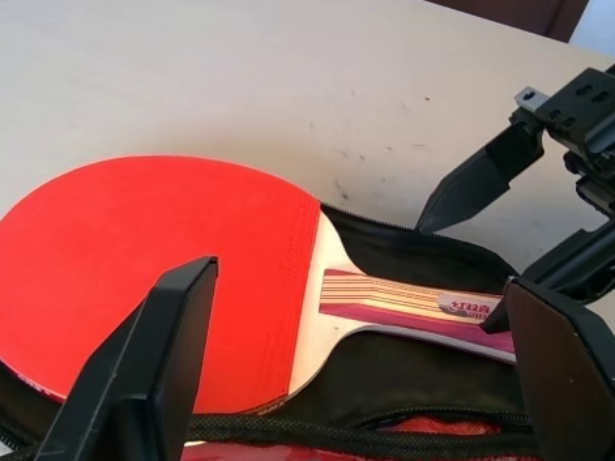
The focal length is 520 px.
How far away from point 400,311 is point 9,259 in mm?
179

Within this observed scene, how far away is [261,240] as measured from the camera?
267mm

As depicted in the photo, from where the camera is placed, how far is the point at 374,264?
0.282m

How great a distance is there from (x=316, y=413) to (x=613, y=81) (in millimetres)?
183

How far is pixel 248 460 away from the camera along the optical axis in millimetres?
190

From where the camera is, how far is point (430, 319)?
0.240 metres

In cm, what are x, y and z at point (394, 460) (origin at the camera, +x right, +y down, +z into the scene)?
(3.3, 8.6, 18.9)

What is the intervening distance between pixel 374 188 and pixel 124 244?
15.9 cm

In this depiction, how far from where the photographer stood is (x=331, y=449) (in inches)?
7.27

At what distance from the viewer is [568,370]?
9.4 cm

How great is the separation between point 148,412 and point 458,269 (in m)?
0.235

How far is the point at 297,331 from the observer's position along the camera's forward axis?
0.757ft

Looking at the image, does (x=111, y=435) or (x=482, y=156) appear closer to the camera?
(x=111, y=435)

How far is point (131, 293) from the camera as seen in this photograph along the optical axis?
23.2 centimetres

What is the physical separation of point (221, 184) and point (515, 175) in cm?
15.6

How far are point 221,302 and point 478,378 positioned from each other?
0.122m

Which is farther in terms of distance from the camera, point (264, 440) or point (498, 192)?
point (498, 192)

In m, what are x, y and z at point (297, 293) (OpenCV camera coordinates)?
(-0.005, 0.030, 0.246)

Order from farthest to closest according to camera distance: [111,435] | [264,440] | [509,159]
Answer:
[509,159], [264,440], [111,435]

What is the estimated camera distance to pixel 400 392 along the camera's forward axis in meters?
0.220

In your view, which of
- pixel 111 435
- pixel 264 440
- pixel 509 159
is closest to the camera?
pixel 111 435

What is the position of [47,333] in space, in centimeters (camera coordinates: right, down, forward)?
(-10.6, 4.2, 21.0)

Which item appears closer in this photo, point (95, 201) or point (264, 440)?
point (264, 440)
